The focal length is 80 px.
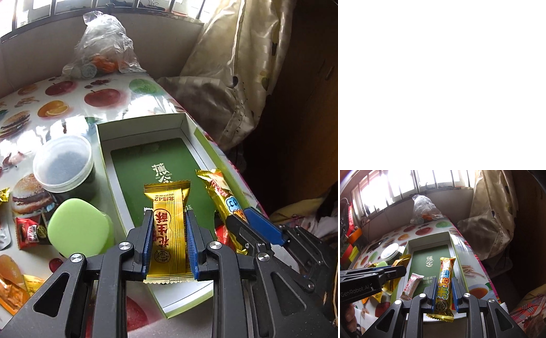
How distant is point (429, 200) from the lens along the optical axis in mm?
404

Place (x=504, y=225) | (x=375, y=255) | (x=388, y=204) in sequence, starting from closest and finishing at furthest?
1. (x=375, y=255)
2. (x=504, y=225)
3. (x=388, y=204)

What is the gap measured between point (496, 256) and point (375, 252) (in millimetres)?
794

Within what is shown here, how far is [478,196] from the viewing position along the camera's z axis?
1.538 ft

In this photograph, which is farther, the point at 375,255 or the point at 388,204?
the point at 388,204

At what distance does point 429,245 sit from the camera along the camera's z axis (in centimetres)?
27.4

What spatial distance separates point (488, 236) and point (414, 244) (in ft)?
1.460

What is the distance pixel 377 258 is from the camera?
0.300m

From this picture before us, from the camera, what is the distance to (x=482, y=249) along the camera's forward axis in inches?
19.66

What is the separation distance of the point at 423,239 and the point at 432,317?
23.5 cm

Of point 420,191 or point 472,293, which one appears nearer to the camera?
point 472,293

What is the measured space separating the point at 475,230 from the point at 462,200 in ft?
0.926

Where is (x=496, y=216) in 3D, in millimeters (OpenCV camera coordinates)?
(319, -229, 367)

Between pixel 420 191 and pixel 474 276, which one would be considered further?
pixel 420 191

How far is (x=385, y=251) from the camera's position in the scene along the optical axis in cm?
20.7

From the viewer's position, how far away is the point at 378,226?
531 millimetres

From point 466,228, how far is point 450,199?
271 millimetres

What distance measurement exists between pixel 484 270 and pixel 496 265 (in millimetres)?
449

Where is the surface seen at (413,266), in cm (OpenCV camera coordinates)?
(-8.4, 3.4, 22.0)

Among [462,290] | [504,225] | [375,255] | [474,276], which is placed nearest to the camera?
[462,290]

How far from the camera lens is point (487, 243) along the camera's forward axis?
0.470 m

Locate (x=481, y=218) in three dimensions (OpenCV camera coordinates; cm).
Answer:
(25.8, -24.1, 46.2)

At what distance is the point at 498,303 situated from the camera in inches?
4.27
